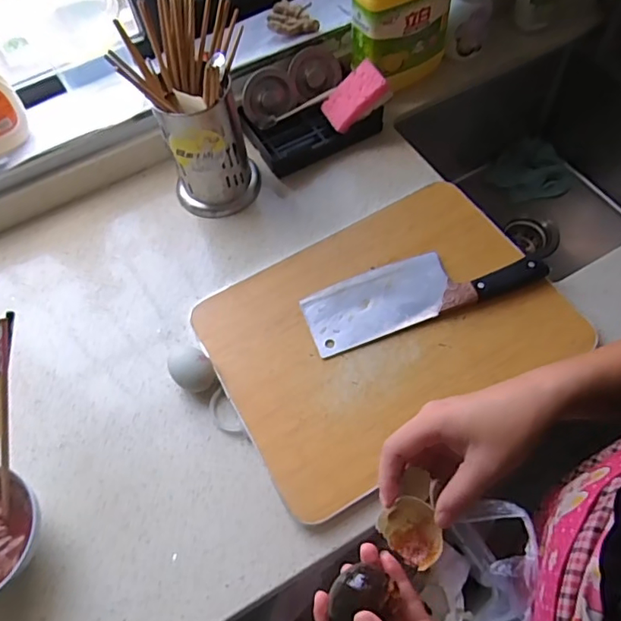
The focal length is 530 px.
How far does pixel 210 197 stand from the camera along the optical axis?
2.426 ft

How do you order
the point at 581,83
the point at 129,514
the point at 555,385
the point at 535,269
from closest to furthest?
1. the point at 555,385
2. the point at 129,514
3. the point at 535,269
4. the point at 581,83

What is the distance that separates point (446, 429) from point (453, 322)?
0.28 m

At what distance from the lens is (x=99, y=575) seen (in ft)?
1.76

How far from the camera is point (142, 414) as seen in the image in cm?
61.4

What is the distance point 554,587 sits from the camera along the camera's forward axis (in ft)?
1.46

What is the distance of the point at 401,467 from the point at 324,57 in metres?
0.66

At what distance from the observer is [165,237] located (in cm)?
73.7

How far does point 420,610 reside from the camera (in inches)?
14.97

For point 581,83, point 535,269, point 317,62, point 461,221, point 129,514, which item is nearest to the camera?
point 129,514

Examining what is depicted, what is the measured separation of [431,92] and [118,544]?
0.77m

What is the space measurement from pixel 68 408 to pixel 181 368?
15.0 cm

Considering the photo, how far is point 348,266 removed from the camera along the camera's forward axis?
674 millimetres

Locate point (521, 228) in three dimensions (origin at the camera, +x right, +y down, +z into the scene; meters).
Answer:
(0.395, -0.153, 0.997)

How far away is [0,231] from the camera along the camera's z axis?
29.79 inches

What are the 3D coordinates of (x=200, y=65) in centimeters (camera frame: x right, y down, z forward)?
(-13.6, -30.3, 66.1)

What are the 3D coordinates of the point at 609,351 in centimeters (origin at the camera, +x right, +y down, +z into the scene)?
(21.3, 2.9, 37.9)

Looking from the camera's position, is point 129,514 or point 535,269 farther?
point 535,269

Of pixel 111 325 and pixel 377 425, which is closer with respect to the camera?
pixel 377 425

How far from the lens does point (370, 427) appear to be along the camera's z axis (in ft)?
1.86

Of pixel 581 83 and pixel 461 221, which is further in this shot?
pixel 581 83

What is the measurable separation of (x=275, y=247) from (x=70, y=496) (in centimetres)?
38.3

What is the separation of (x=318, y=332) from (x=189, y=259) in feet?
0.70
